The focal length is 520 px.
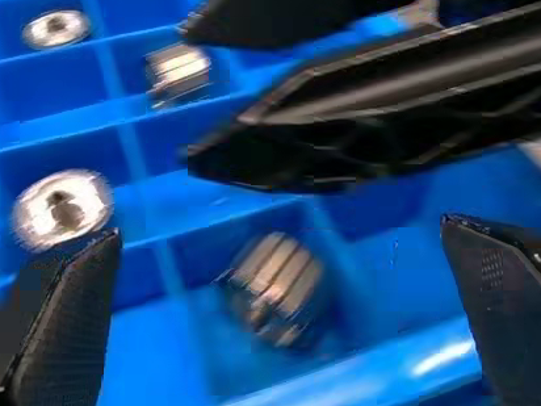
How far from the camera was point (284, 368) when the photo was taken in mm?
182

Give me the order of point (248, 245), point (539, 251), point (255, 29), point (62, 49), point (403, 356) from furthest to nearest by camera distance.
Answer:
point (62, 49), point (248, 245), point (255, 29), point (403, 356), point (539, 251)

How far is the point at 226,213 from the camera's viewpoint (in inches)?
8.13

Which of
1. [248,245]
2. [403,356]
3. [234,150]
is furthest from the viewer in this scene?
[248,245]

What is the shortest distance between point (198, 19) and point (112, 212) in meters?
0.079

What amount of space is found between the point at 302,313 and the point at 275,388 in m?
0.047

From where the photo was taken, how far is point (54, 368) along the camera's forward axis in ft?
0.229

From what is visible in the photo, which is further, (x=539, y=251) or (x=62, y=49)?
(x=62, y=49)

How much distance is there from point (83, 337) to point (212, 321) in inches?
4.24

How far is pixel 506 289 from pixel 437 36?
48 mm

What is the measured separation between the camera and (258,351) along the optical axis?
184 millimetres

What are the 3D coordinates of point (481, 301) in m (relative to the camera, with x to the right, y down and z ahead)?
(0.037, 0.017, 0.095)

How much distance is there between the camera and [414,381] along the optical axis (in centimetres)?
12.5

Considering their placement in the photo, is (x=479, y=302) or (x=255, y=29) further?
(x=255, y=29)

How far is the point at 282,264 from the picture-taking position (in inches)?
6.72

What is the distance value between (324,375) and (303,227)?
0.071 metres

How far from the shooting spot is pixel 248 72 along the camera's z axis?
253mm

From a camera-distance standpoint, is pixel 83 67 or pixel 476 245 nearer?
pixel 476 245

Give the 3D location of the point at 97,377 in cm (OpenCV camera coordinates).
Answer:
(-3.0, 3.1, 9.0)

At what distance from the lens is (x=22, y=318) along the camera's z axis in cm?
6.8

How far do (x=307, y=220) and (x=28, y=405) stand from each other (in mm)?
130

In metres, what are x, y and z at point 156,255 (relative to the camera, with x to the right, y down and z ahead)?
(-0.038, 0.018, 0.173)

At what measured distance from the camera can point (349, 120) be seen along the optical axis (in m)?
0.099
